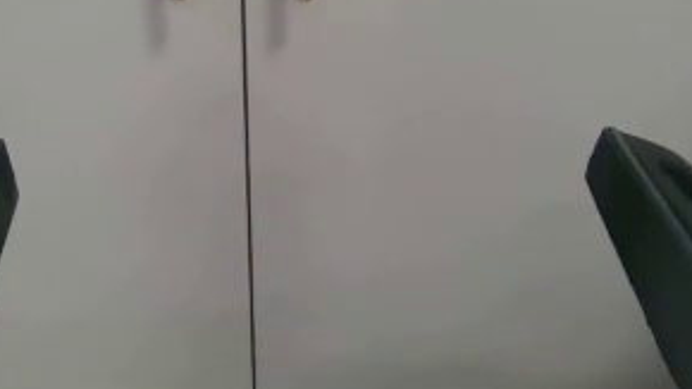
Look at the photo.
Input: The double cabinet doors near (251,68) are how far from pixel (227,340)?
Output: Around 27.4 cm.
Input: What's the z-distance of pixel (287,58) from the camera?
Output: Around 54.2 cm.
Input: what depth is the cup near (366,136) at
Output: I can't tell, because I don't see any cup.
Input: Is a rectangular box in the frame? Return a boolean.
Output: False
